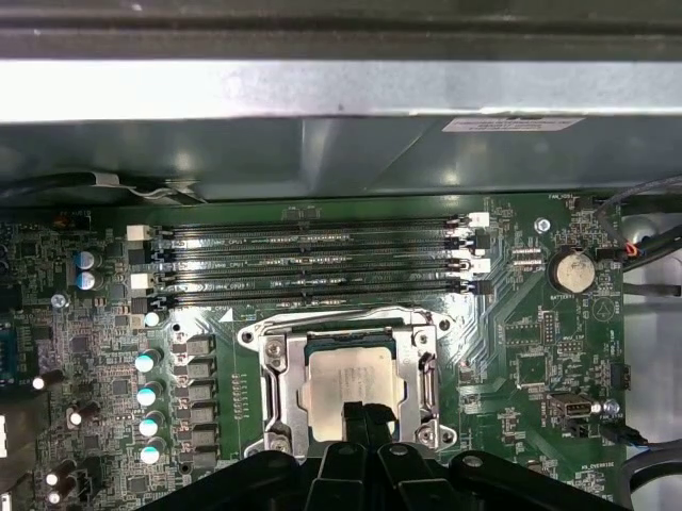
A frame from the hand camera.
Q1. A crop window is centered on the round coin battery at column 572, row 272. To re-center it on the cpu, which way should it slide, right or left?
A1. left

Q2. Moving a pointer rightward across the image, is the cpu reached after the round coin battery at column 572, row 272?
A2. no

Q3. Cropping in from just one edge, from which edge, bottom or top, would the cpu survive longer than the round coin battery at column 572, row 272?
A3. top

